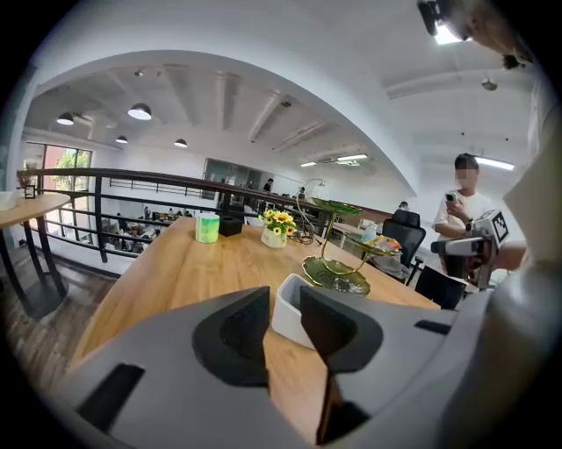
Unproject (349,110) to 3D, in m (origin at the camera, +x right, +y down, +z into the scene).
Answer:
(0.862, -1.462, 1.279)

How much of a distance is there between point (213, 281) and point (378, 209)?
5.06 m

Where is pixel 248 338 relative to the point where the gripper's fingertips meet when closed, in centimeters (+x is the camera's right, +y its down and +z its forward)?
(-3.1, 2.4, -3.8)

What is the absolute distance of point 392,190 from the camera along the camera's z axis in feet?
11.80

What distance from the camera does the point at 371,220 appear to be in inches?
162.08

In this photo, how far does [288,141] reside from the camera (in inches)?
186.62

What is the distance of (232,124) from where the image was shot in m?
4.37

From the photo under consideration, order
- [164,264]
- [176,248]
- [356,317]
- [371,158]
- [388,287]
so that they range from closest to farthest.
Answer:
1. [356,317]
2. [164,264]
3. [176,248]
4. [388,287]
5. [371,158]

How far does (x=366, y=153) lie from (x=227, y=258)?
471.5cm

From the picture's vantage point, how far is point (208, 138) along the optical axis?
4.40 m

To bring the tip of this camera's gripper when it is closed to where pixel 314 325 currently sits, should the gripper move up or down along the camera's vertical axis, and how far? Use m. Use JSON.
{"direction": "down", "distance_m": 0.024}

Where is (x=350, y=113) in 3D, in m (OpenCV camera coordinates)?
(0.872, -1.415, 1.296)

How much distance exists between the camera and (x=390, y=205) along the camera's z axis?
11.889 ft

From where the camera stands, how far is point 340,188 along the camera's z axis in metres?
5.38

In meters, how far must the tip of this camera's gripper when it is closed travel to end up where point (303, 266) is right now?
0.33

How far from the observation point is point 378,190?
13.089 feet

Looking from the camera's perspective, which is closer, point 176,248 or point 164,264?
point 164,264

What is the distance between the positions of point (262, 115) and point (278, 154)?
100.05 inches

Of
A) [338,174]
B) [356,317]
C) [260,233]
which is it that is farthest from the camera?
[338,174]

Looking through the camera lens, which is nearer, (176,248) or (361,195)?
(176,248)

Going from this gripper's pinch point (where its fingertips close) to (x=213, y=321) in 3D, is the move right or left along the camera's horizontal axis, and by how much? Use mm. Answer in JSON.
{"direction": "left", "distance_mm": 44}

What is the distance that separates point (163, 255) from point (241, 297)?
416 millimetres

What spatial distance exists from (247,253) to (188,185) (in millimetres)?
848

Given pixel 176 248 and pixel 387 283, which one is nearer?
pixel 176 248

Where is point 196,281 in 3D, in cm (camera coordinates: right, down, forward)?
(-21.6, 14.4, 28.3)

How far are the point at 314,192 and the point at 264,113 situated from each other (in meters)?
4.17

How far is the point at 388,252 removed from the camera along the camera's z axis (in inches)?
12.35
